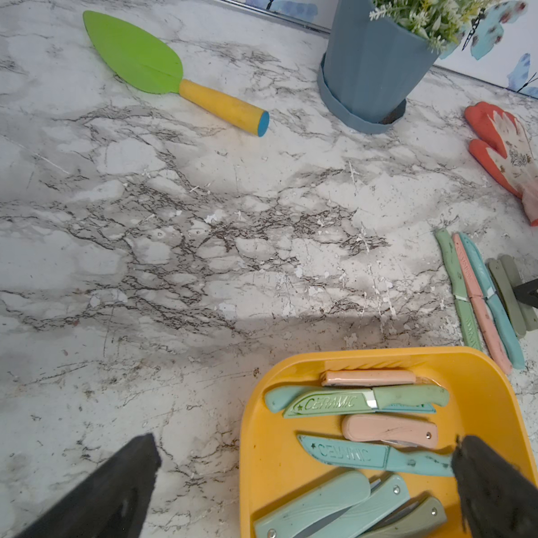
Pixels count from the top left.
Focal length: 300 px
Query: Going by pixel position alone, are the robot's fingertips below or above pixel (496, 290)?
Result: below
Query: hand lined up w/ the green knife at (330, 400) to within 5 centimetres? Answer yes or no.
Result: no
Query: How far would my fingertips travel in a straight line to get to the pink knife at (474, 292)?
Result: 36.0 centimetres
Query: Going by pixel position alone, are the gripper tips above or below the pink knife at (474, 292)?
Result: below
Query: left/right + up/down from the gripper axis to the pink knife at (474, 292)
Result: 21.8 centimetres to the right, 10.1 centimetres down
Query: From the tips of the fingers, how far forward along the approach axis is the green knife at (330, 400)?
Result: 12.5 centimetres
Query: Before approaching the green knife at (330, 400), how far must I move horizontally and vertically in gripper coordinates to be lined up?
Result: 2.6 centimetres to the right, 11.8 centimetres down
